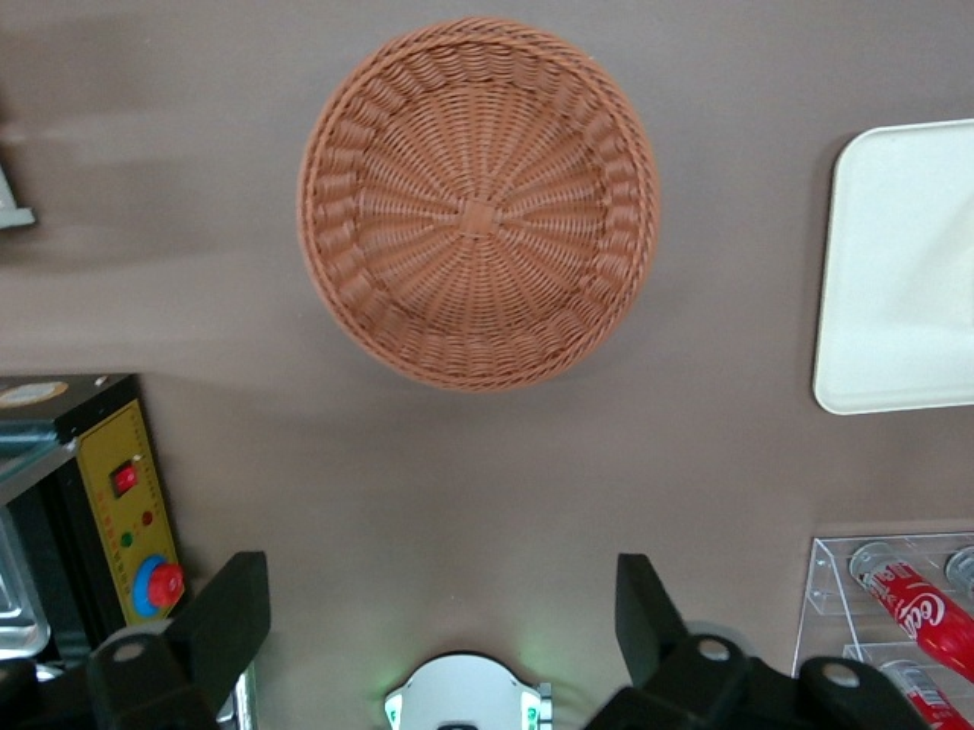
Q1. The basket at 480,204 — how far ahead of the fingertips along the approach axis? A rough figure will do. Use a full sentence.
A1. In the pointing direction, the distance still to close between the jaws and the basket at 480,204 is 38 cm.

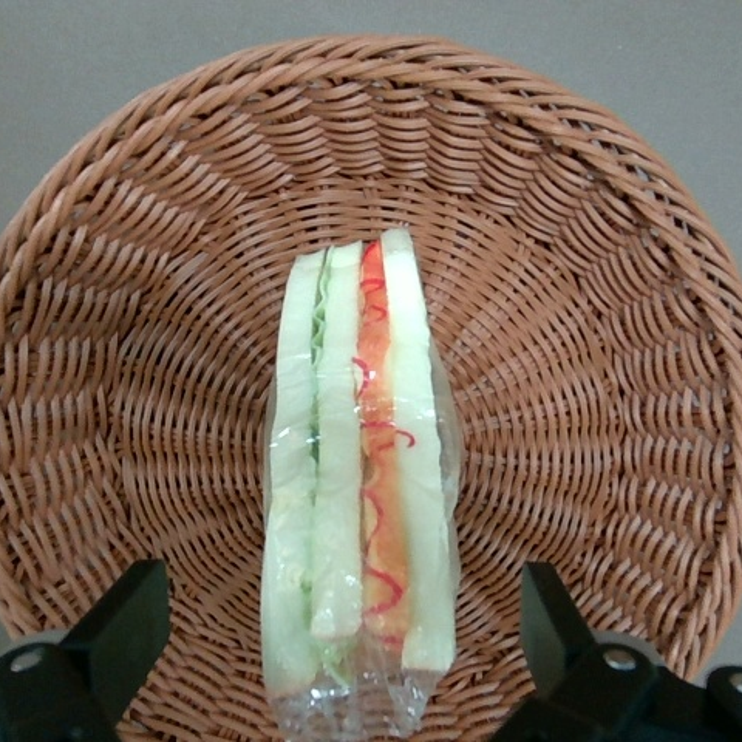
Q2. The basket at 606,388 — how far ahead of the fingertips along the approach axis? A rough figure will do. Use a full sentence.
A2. In the pointing direction, the distance still to close between the jaws and the basket at 606,388 is 9 cm.

